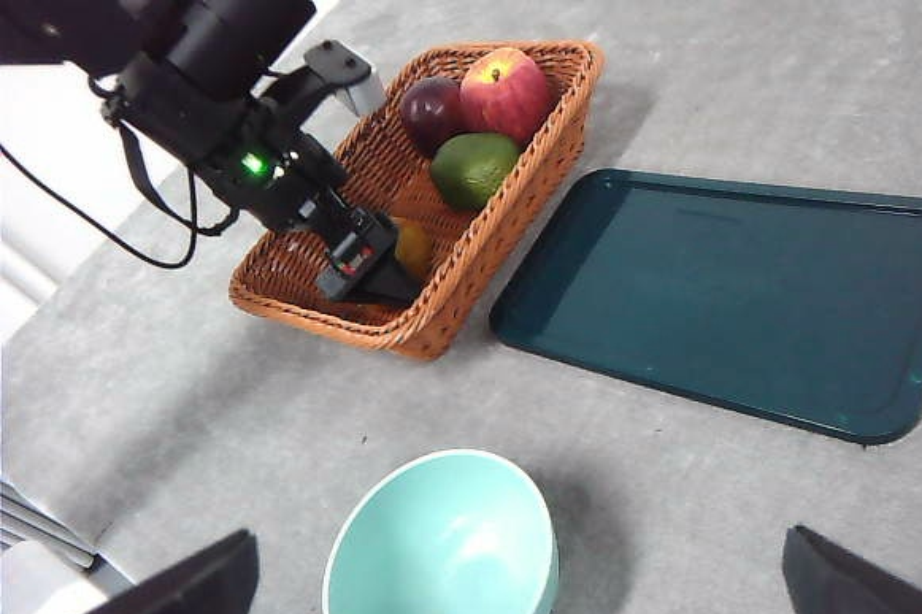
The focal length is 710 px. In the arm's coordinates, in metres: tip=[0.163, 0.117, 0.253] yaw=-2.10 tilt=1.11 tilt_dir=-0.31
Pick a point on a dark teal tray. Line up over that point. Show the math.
Dark teal tray: at (746, 292)
Spot straight below the gripper: below the image
Gap right in the image ≈ 0.052 m
Gap up in the image ≈ 0.258 m
Image right, in the arm's axes = (cos(yaw), sin(yaw)) = (cos(-2.10), sin(-2.10)) = (-0.505, -0.863)
Image up, in the arm's axes = (-sin(yaw), cos(yaw)) = (0.863, -0.505)
Move = gap right * image right + gap up * image up = 0.052 * (-0.505, -0.863) + 0.258 * (0.863, -0.505) = (0.196, -0.175) m
Goal = tip + move = (0.163, 0.117) + (0.196, -0.175) = (0.359, -0.058) m
Distance to move = sqrt(0.196^2 + (-0.175)^2) = 0.263 m
Already lined up (within 0.02 m)? 0.263 >= 0.02, so no
